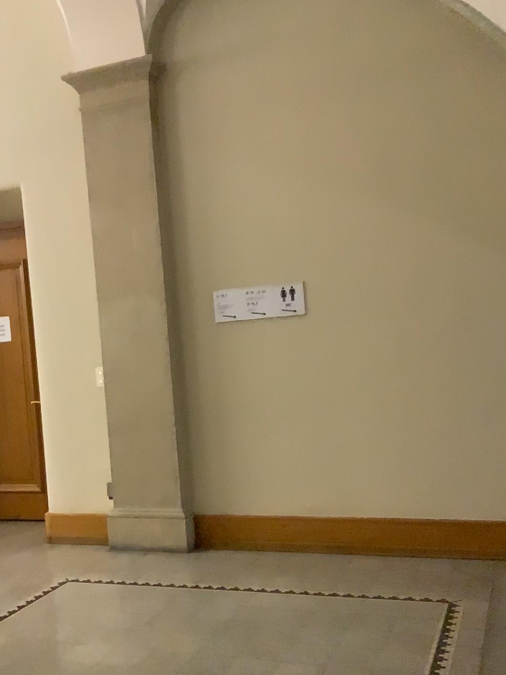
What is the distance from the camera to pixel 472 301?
452cm

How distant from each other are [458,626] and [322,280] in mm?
2222

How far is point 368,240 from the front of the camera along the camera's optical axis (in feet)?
15.5

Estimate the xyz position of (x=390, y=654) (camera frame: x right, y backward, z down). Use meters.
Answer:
(0.58, -3.22, 1.35)

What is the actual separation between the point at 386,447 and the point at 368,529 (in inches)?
20.8

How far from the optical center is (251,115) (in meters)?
4.96

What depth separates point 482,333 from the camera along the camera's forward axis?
14.8 ft

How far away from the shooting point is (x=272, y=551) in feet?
15.9

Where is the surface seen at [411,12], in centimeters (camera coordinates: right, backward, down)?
(94, -458, -193)

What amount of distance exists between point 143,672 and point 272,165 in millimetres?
3123

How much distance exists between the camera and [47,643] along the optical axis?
3.54m

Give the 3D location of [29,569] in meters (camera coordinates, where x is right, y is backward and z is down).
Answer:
(-1.43, -4.79, 1.48)

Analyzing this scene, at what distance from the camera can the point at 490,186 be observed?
14.6 feet

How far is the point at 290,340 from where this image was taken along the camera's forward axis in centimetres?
492

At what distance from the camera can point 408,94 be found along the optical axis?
461 cm

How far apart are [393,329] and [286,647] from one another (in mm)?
2069
